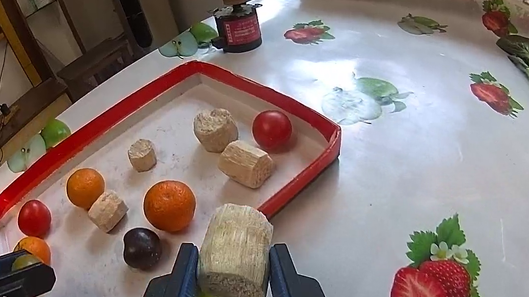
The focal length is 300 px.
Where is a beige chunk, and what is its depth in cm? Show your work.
Location: (235, 247)
Edge pixels: (201, 247), (268, 257)
Span in pixels = sqrt((268 - 201)**2 + (257 - 247)**2) = 68 px
Actual span ~ 2.7 cm
Depth = focal length * actual span / span in pixels = 300 * 2.7 / 68 = 11.9 cm
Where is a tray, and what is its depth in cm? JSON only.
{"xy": [94, 282], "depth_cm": 19.3}
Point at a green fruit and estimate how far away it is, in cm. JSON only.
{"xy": [56, 130], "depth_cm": 32.3}
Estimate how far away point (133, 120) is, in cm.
31.3
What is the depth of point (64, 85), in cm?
156.7
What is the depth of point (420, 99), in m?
0.253
